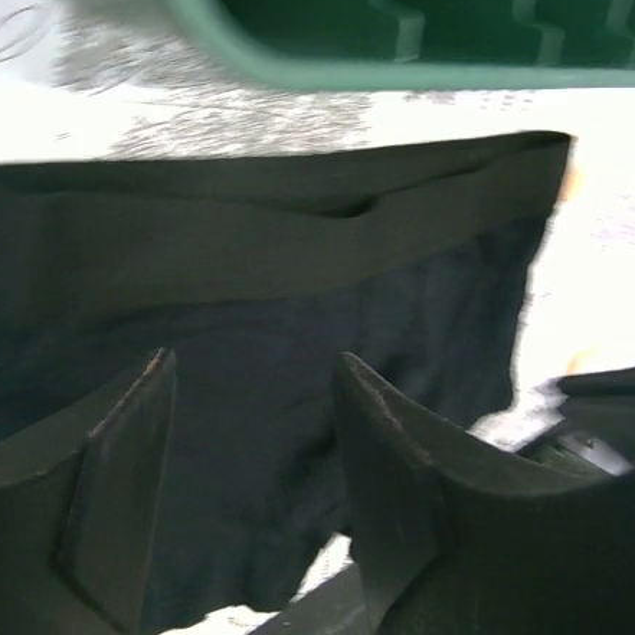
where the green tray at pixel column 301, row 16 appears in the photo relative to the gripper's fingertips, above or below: above
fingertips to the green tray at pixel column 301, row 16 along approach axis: 0.059 m
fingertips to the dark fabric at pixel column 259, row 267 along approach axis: 0.067 m
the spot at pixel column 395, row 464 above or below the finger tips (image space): below
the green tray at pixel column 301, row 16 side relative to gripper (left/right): right
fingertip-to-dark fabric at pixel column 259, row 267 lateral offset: right: 0.002 m
